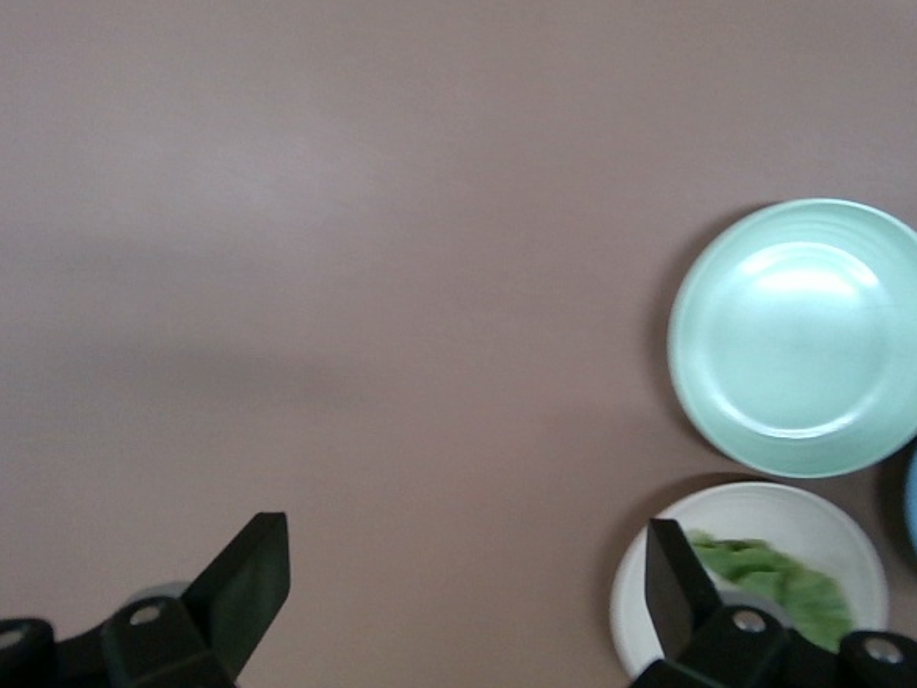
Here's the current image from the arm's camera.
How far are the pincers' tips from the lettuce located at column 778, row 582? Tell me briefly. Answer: My estimate: 387 millimetres.
